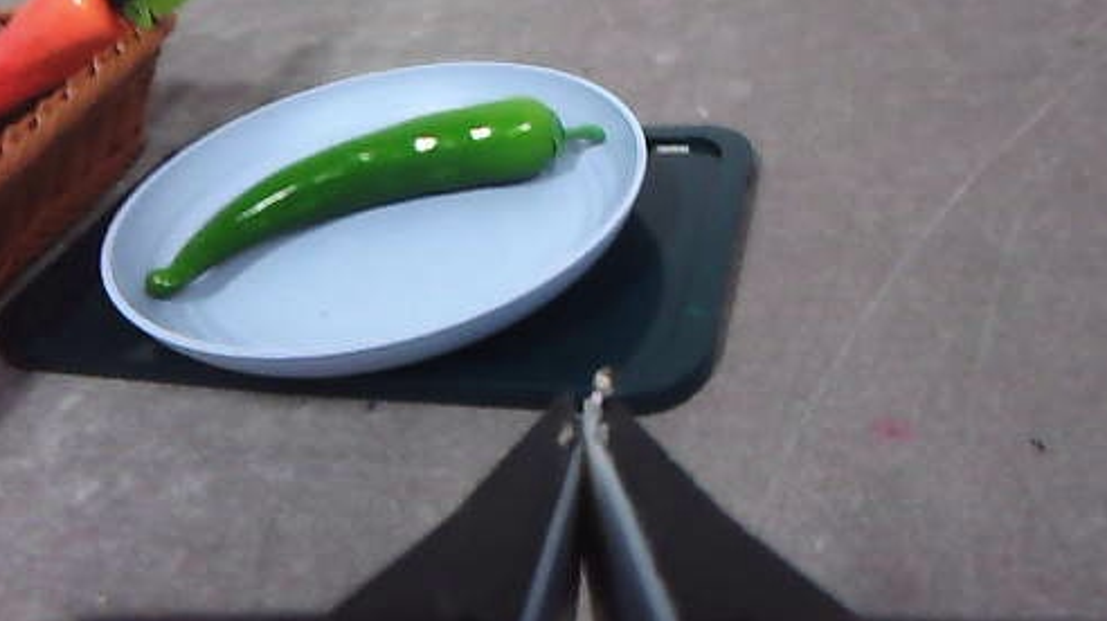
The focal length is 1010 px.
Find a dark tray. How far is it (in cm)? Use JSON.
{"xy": [644, 313], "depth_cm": 33.4}
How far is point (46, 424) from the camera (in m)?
0.34
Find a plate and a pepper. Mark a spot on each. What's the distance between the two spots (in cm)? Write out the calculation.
Plate: at (399, 284), depth: about 36.2 cm
Pepper: at (505, 140), depth: about 39.3 cm
Difference in the image plane: about 6.5 cm
Depth difference = 39.3 - 36.2 = 3.1 cm
Straight-line distance = sqrt(difference in the image plane^2 + depth difference^2) = sqrt(6.5^2 + 3.1^2) = 7.2 cm
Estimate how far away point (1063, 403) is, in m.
0.28
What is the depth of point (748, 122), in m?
0.43
